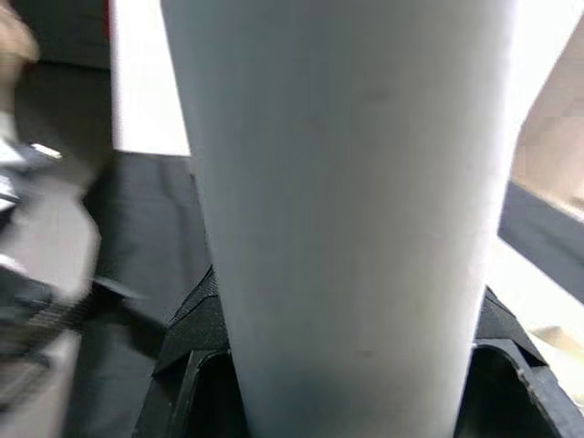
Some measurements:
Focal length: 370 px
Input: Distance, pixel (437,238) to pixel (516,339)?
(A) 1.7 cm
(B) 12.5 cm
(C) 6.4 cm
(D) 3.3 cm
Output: (D)
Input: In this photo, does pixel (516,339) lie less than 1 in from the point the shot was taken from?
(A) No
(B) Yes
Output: (A)
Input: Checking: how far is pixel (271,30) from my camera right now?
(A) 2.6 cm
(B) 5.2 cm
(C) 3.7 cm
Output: (C)
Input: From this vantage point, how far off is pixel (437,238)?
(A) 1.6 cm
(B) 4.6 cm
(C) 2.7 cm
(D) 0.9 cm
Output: (B)
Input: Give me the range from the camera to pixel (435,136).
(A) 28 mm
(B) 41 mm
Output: (B)
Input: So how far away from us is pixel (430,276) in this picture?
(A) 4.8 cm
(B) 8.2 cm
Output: (A)
